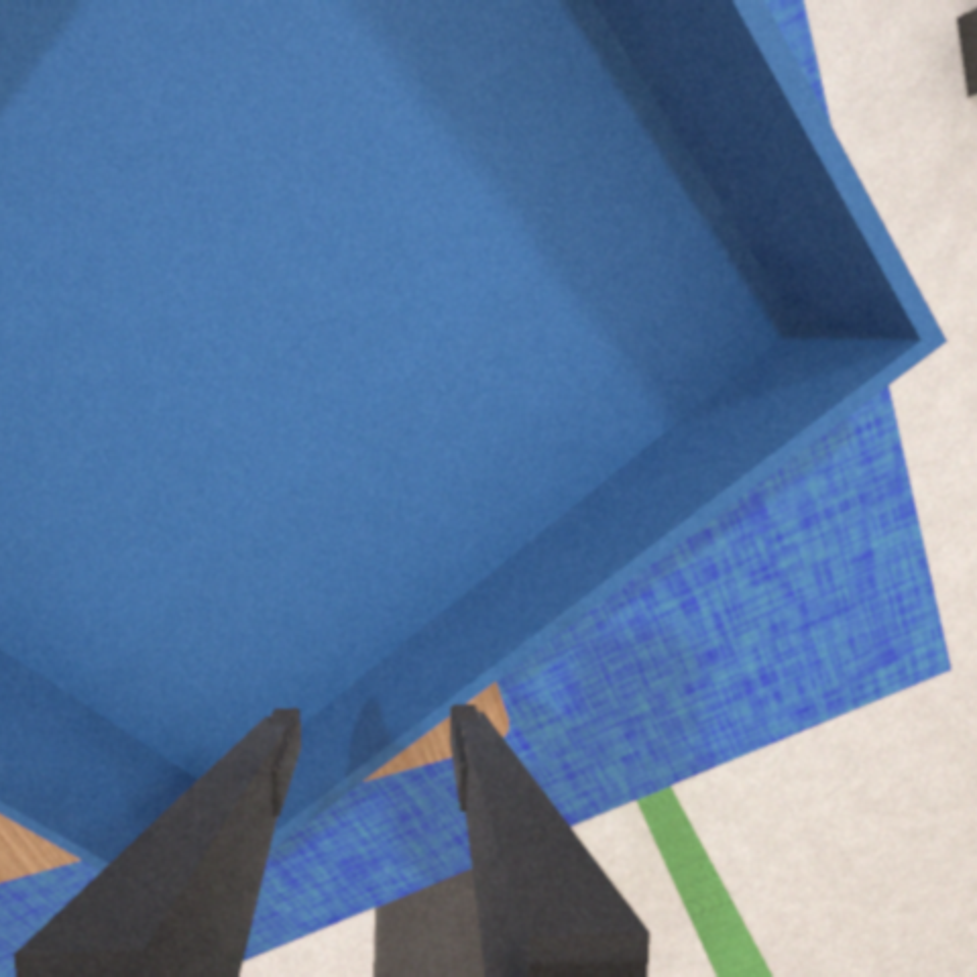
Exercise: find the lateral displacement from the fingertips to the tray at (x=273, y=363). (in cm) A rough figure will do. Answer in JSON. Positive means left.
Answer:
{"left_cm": 3}
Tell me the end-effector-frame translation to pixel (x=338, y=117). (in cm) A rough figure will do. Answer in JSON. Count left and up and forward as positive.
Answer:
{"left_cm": 1, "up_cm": 14, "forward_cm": 2}
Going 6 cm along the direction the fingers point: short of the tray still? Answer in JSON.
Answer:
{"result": false}
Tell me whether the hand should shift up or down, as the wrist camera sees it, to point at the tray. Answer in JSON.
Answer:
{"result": "up"}
